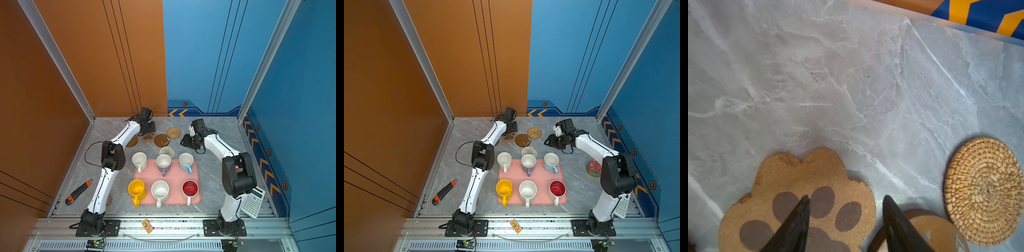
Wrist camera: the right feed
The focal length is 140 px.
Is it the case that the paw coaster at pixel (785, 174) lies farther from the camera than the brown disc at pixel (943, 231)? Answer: No
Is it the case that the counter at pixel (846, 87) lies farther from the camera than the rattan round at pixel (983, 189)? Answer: No
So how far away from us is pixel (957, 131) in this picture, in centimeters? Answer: 16.4 centimeters
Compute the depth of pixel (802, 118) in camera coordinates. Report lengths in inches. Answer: 4.7 inches
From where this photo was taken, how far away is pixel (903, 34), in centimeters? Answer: 15.1 centimeters
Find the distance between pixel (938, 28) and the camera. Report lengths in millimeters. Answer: 163 millimeters
